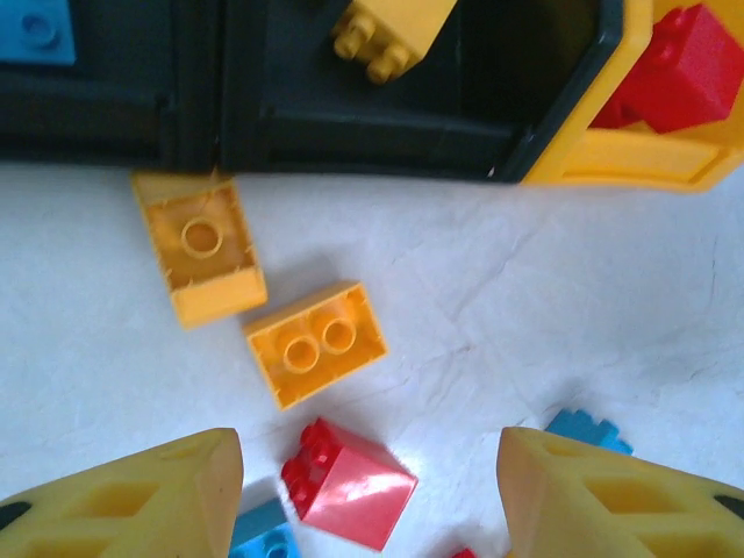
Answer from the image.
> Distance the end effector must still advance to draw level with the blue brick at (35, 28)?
Roughly 3.3 inches ahead of the tips.
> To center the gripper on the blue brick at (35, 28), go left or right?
Left, no doubt.
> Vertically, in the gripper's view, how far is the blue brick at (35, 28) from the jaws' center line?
Shift 3.2 inches up to line up.
